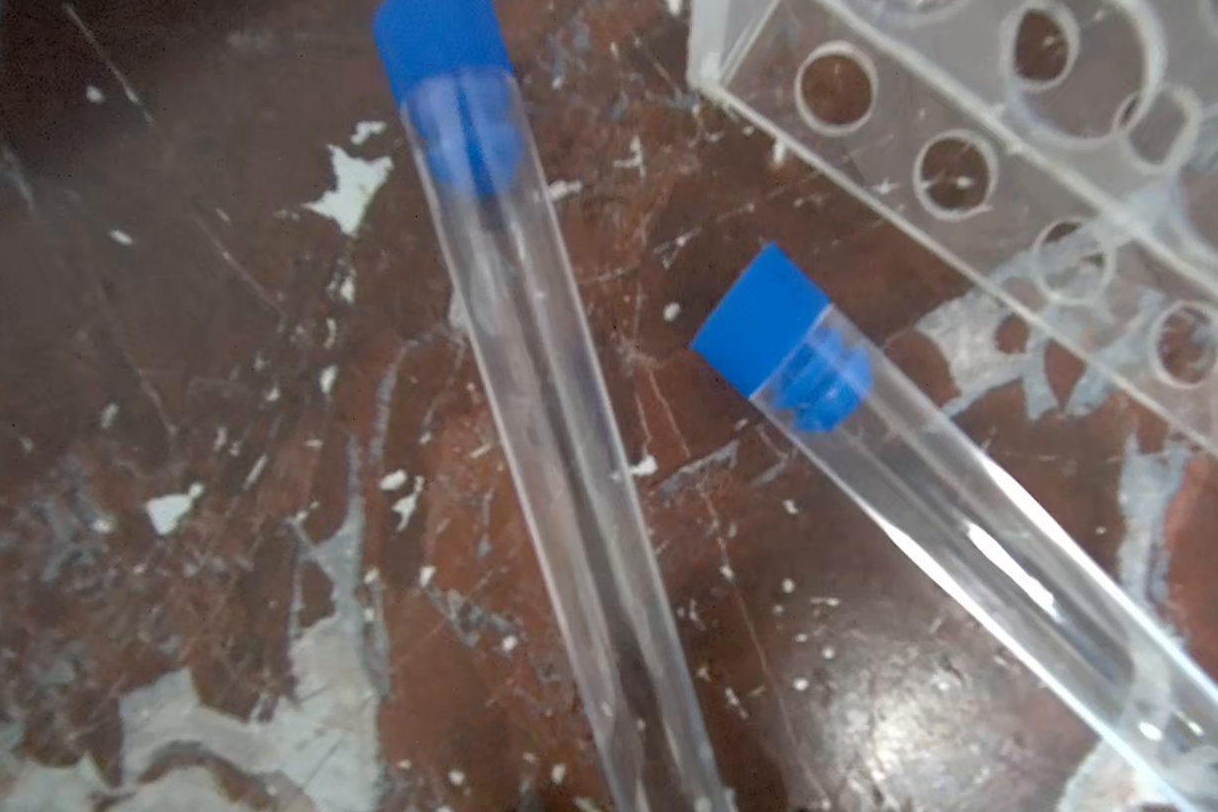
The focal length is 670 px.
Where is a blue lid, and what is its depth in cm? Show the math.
Pixel: (437, 29)
Endpoints: (378, 49), (497, 17)
Size in the image = √((497 − 378)² + (49 − 17)²) = 123 px
Real size ≈ 1.6 cm
Distance from the camera = focal length × real size / size in the image = 670 × 1.6 / 123 = 8.7 cm
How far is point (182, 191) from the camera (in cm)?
9.4
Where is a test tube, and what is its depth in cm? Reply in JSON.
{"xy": [777, 341], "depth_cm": 8.3}
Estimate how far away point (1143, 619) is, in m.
0.097
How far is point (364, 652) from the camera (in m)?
0.097
